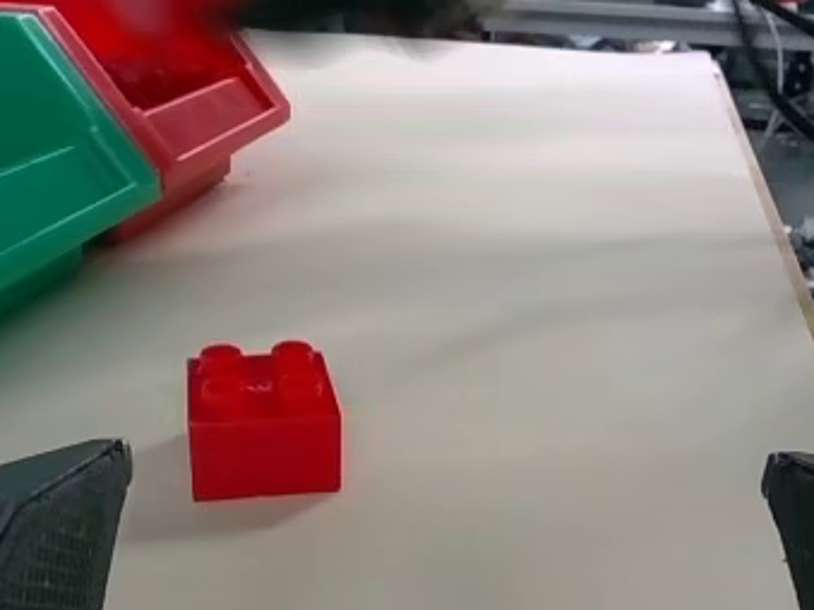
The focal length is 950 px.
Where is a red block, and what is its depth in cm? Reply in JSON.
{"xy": [262, 419], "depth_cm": 19.7}
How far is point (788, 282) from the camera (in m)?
0.320
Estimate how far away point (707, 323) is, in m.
0.291
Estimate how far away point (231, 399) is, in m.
0.197
